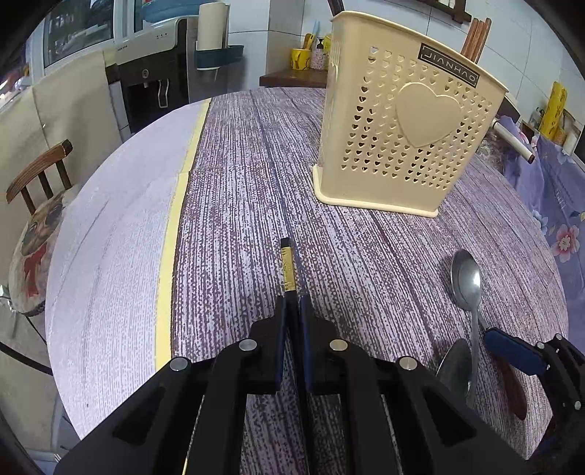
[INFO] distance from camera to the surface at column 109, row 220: 16 centimeters
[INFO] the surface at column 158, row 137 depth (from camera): 25 centimeters
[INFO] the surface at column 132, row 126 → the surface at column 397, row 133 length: 92 centimeters
